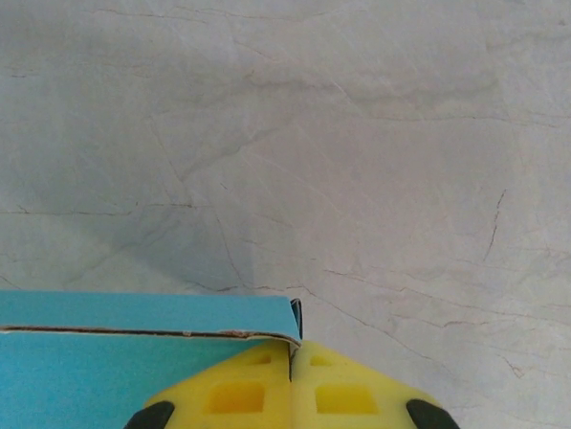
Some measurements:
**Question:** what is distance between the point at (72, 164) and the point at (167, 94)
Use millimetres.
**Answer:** 70 millimetres

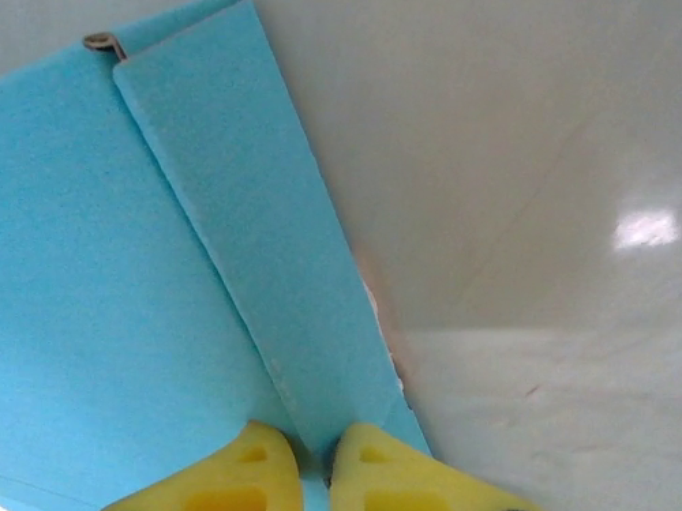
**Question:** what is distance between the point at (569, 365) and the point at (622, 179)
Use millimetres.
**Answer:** 37 millimetres

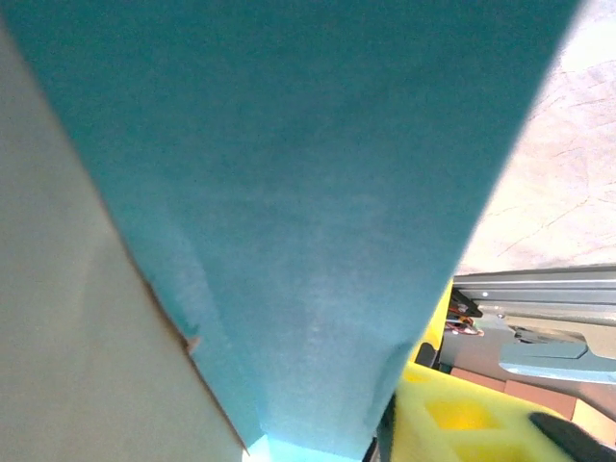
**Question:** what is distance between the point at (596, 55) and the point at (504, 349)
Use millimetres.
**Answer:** 397 millimetres

